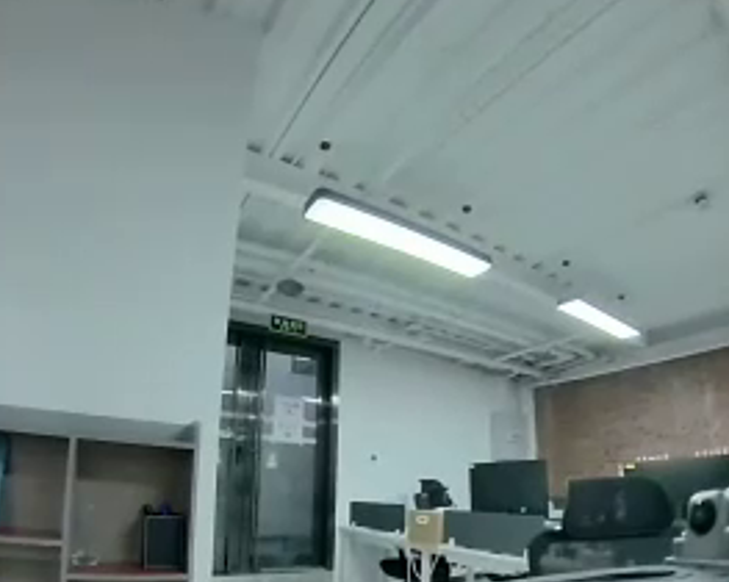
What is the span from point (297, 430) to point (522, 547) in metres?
2.296

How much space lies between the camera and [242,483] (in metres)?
3.250

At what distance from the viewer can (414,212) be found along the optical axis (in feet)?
9.121

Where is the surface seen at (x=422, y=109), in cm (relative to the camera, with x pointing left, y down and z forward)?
(-28.6, -88.0, 204.6)

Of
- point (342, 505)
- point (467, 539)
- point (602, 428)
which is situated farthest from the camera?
point (602, 428)

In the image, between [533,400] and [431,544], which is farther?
[533,400]

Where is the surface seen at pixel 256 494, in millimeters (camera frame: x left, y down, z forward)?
(939, 1774, 3277)

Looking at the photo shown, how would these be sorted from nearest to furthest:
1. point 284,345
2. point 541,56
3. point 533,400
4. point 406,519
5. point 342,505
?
point 541,56, point 406,519, point 342,505, point 284,345, point 533,400

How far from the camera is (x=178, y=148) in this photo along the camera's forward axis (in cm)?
119.3

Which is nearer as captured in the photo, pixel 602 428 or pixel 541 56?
pixel 541 56

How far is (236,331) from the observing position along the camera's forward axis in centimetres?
374.8

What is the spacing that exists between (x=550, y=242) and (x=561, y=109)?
4.118 ft

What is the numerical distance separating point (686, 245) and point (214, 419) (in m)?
3.554

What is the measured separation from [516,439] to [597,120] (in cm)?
409.3

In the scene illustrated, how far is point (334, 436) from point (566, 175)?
2.900 meters

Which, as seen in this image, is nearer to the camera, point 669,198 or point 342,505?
point 669,198

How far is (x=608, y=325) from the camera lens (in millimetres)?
3482

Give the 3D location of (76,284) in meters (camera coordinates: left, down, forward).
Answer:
(0.686, -0.046, 0.883)

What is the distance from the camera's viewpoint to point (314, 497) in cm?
355.2

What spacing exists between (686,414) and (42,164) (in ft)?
17.903

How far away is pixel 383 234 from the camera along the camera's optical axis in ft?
7.261

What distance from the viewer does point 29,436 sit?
69.3 centimetres

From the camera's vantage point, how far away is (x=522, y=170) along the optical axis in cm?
240.6
